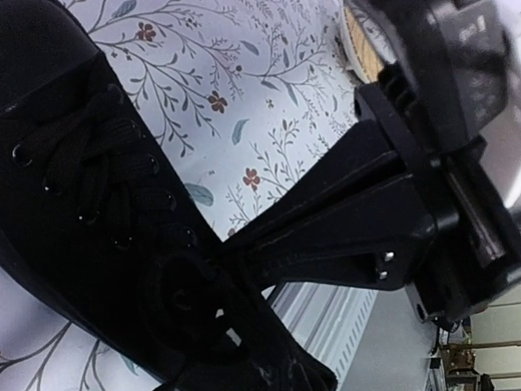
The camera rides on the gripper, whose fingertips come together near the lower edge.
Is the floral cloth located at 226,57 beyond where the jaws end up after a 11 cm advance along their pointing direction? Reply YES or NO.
YES
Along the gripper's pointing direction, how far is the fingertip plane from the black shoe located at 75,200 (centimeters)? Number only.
3.7
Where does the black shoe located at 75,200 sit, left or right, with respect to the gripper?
left
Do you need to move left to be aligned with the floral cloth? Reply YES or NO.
YES
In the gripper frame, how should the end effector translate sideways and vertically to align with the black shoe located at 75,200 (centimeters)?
7.5 to the left and 4.1 up
